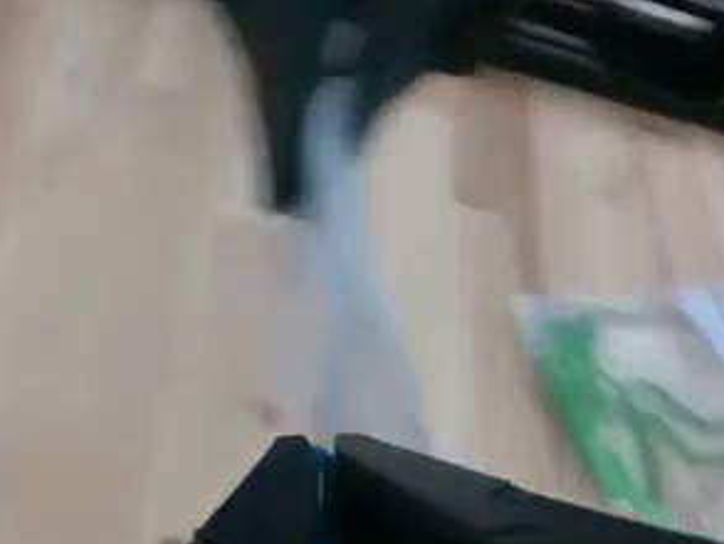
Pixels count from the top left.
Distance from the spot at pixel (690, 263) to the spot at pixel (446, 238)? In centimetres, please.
15.6 cm
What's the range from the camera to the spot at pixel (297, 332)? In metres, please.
0.363 m
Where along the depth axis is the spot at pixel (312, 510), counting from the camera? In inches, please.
3.1 in
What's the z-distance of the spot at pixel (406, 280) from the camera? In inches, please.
15.9 in
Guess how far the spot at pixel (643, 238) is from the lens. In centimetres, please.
48.9 cm
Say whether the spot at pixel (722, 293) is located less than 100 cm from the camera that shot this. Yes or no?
yes
